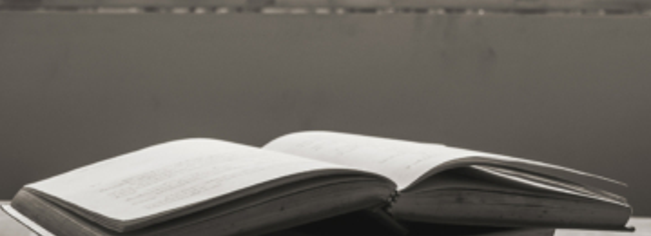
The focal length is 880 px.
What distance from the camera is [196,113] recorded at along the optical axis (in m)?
2.24

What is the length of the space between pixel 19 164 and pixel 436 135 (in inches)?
42.4

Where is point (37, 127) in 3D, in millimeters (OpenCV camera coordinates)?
(-745, 26, 2272)

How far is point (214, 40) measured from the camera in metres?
2.21

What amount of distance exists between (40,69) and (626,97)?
4.84ft

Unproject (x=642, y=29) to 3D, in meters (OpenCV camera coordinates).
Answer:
(0.78, -0.22, 2.16)

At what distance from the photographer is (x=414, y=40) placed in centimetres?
218

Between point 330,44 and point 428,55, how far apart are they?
0.24 m

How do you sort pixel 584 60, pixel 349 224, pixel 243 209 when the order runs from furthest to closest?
pixel 584 60 → pixel 349 224 → pixel 243 209

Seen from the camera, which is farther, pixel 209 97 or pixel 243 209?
pixel 209 97

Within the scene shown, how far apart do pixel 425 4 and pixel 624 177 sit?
655mm

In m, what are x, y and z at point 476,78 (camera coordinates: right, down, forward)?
(0.37, -0.10, 2.18)

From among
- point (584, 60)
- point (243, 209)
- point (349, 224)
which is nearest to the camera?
point (243, 209)

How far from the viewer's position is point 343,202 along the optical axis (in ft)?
1.62

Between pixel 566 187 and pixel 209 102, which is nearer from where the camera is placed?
pixel 566 187

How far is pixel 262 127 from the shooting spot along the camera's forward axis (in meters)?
2.23

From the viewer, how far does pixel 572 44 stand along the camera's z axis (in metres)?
2.17

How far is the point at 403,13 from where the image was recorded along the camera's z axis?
7.20ft

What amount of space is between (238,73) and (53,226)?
166 cm

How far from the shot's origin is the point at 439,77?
2.19 metres

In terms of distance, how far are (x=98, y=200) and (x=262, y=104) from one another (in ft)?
5.50

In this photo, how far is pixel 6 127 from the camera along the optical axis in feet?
7.47

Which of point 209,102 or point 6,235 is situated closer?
point 6,235
